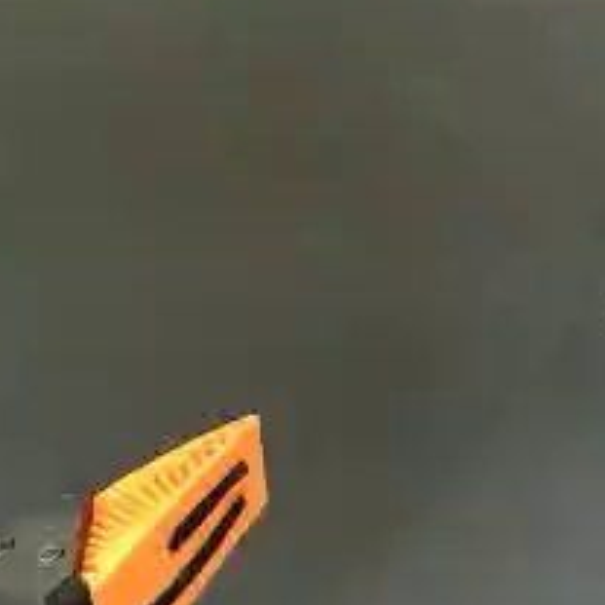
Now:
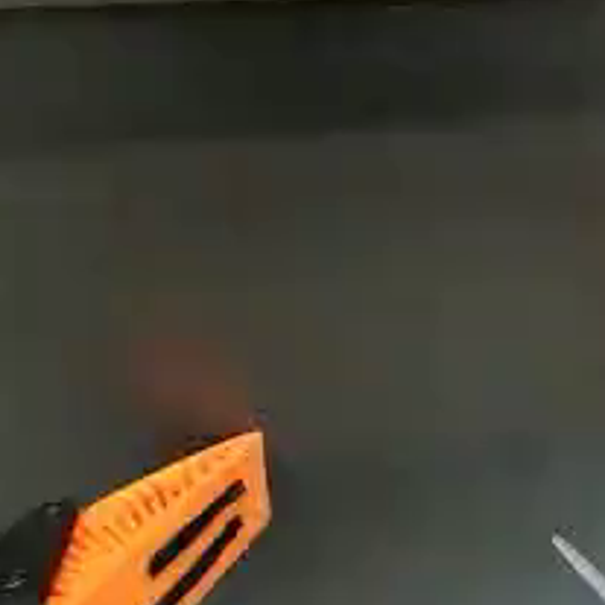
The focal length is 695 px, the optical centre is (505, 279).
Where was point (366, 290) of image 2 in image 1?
[477, 98]
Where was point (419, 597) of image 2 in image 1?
[493, 387]
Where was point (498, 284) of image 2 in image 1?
[568, 104]
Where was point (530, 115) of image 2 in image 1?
out of view
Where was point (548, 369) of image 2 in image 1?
[601, 182]
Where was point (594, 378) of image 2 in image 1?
out of view
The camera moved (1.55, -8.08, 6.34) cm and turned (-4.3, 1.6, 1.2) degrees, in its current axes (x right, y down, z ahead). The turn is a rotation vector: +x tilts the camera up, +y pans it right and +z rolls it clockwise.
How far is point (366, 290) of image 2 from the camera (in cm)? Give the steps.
Same point in image 1: (477, 98)
Lens distortion: small
With the camera's turn undone = (477, 98) rotated by (4.3, -1.6, -1.2) degrees = (452, 42)
Disparity in y = 42 − 290 = -248 px
Pixels from centre = 42 − 279 = -237 px
Depth = (focal length × move down − pixels from centre × move ahead) ÷ disparity = (695 × (-8.08) − (-237) × 6.34) ÷ (-248) = (-5615.6 − (-1502.58)) ÷ (-248) = -4113.02 ÷ (-248) = 16.6 cm
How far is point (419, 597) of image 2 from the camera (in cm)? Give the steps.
Same point in image 1: (493, 387)
Lens distortion: small
With the camera's turn undone = (493, 387) rotated by (4.3, -1.6, -1.2) degrees = (475, 335)
Disparity in y = 335 − 597 = -262 px
Pixels from centre = 335 − 279 = 56 px
Depth = (focal length × move down − pixels from centre × move ahead) ÷ disparity = (695 × (-8.08) − 56 × 6.34) ÷ (-262) = (-5615.6 − 355.04) ÷ (-262) = -5970.64 ÷ (-262) = 22.8 cm
